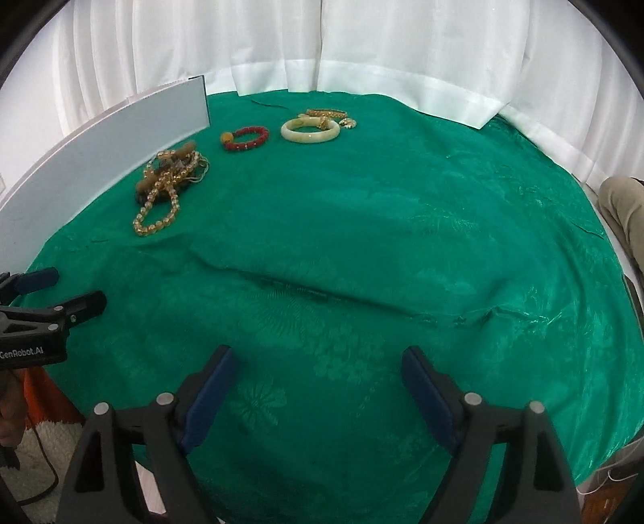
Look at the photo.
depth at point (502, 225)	184 millimeters
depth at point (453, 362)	111 millimeters
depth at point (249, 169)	230 millimeters
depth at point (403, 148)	268 millimeters
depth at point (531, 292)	130 millimeters
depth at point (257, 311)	130 millimeters
